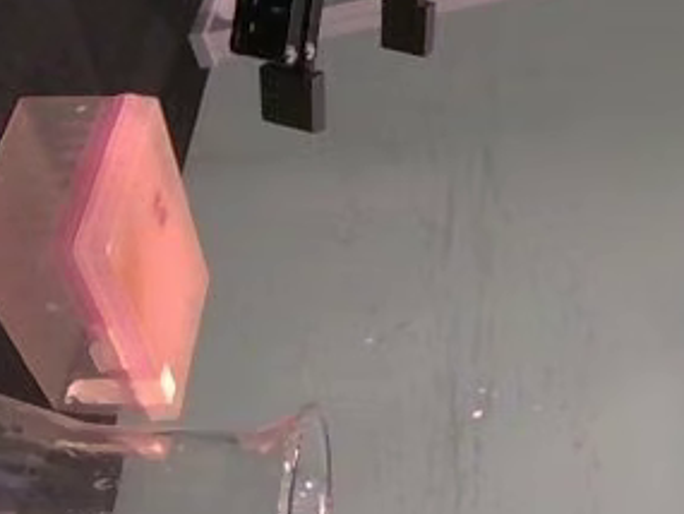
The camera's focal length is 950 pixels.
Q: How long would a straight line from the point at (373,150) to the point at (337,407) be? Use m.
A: 0.325 m
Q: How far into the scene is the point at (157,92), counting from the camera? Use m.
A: 0.552 m
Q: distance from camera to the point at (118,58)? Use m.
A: 0.493 m
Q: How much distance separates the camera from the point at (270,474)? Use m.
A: 0.151 m
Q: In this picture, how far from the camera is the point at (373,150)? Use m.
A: 1.073 m
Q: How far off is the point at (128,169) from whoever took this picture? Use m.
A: 0.364 m
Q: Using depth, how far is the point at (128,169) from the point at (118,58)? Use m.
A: 0.149 m
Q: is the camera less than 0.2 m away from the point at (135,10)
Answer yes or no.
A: No
